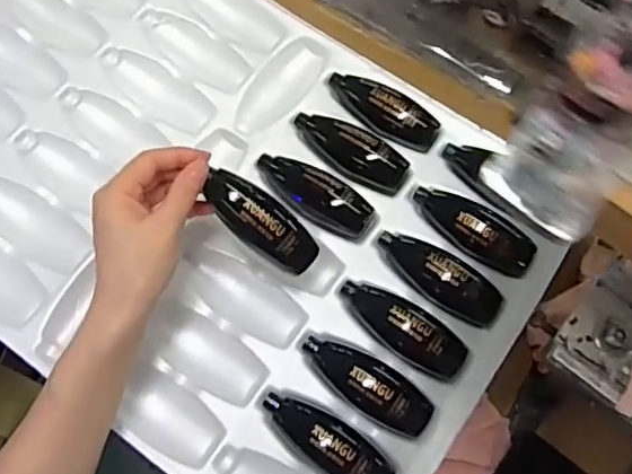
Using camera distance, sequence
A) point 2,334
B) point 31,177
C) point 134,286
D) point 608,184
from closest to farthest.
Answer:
1. point 608,184
2. point 134,286
3. point 2,334
4. point 31,177

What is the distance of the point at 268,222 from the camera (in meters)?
0.428

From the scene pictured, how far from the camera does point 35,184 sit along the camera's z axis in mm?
503

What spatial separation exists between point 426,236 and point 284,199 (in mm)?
118

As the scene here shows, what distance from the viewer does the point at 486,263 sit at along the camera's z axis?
486mm

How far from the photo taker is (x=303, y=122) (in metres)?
0.532

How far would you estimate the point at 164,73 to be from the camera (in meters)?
0.544

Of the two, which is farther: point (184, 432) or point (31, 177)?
point (31, 177)

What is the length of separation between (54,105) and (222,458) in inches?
12.49

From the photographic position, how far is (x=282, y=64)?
0.552m

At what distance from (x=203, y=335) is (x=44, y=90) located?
0.249 metres

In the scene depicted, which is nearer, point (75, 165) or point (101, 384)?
point (101, 384)

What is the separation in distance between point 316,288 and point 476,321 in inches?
4.89

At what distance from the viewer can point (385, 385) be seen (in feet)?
1.442

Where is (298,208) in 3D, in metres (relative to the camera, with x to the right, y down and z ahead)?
(-0.015, -0.023, 0.515)

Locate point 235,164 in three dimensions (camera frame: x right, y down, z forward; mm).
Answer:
(-67, -60, 516)

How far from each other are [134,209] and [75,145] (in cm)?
16.4

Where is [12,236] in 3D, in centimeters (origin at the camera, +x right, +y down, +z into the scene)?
(-23.9, 0.0, 48.9)

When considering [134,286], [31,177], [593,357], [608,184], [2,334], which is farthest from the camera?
[31,177]

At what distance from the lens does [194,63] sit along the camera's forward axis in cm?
54.9

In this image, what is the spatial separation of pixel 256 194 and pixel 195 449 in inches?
7.44

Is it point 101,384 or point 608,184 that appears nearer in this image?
point 608,184

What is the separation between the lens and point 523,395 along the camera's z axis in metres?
0.488
